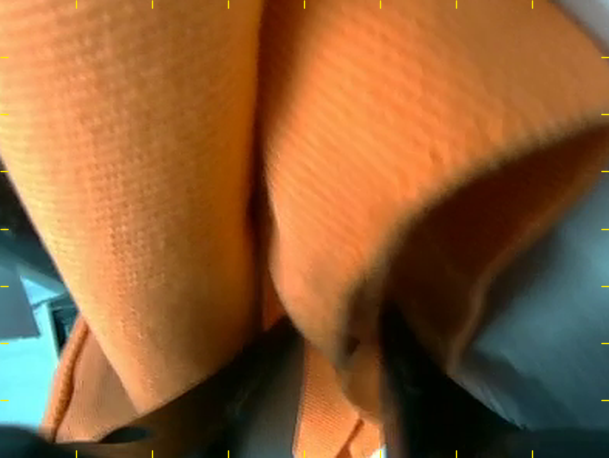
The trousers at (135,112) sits 9.1 centimeters from the gripper's fingertips.
